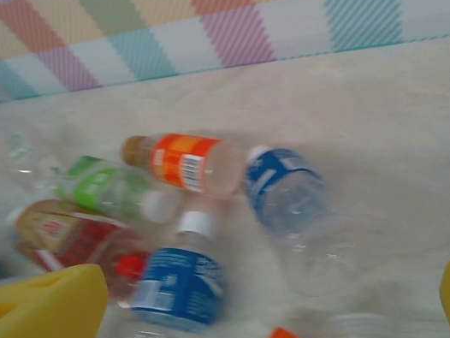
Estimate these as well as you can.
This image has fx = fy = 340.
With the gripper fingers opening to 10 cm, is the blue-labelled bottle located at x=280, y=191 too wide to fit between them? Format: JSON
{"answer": false}
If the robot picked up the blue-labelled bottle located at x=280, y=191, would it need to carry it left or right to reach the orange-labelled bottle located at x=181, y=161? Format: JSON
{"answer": "left"}
